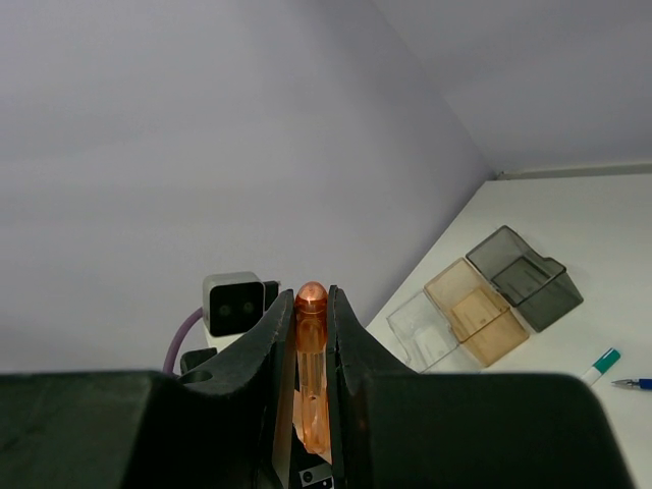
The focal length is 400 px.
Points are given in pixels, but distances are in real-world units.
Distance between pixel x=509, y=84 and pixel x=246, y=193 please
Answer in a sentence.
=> A straight line from pixel x=509, y=84 to pixel x=246, y=193 would be 49 cm long.
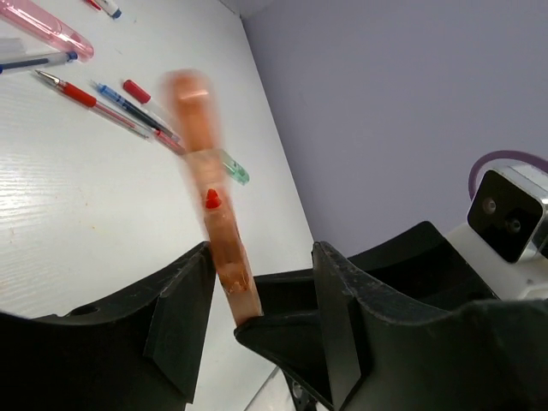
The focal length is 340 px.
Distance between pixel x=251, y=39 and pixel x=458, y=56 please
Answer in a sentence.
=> A straight line from pixel x=251, y=39 to pixel x=458, y=56 would be 50 cm long.
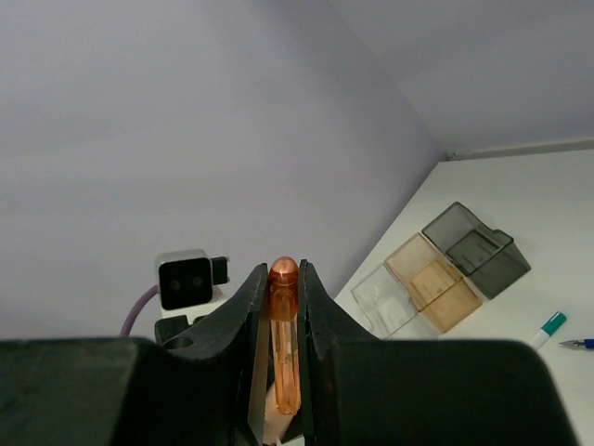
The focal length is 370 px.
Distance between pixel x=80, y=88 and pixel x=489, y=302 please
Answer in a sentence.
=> A straight line from pixel x=80, y=88 to pixel x=489, y=302 would be 72 cm long.
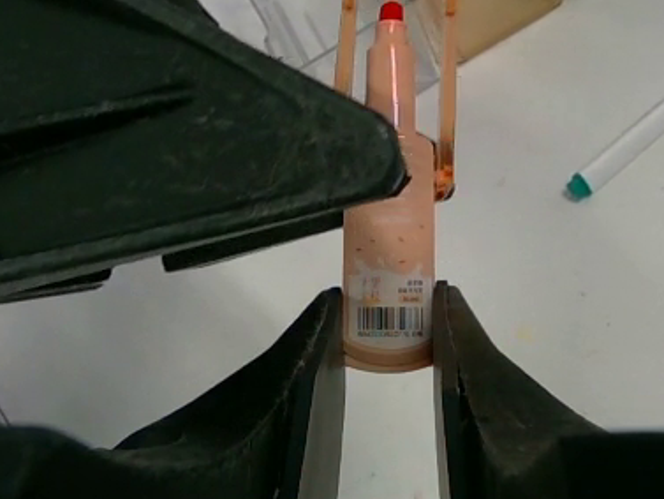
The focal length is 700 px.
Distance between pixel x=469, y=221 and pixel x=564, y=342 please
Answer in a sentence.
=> A straight line from pixel x=469, y=221 to pixel x=564, y=342 would be 8 cm long.
